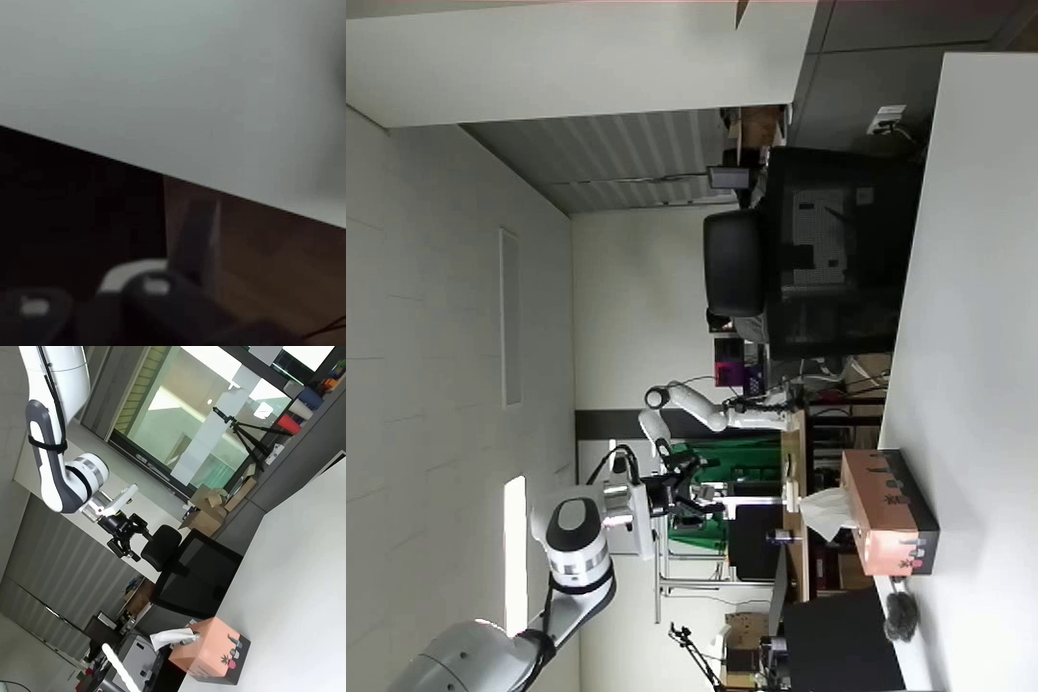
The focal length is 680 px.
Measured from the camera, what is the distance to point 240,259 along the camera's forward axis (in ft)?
5.720

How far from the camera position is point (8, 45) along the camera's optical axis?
59.7cm

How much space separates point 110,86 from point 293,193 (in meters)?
0.194

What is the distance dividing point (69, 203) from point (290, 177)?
0.250 meters

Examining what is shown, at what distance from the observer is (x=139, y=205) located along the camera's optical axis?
0.723m

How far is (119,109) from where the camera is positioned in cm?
61.4

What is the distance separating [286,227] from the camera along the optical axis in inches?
65.53

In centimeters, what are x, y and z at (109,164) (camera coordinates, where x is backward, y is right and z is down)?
(-75.6, -6.6, -0.9)

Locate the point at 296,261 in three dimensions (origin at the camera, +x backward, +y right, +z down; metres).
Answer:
(-1.726, 0.314, 0.226)

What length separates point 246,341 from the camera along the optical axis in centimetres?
9.4

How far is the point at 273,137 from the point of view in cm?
60.4

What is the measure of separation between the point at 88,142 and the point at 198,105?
0.112m

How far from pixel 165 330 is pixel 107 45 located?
1.617ft

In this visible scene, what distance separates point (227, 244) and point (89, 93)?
1157 mm

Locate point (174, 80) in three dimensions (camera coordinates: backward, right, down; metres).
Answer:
(-0.587, 0.002, -0.080)

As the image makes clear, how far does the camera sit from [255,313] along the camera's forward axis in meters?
1.848

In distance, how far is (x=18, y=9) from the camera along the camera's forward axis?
0.575 m
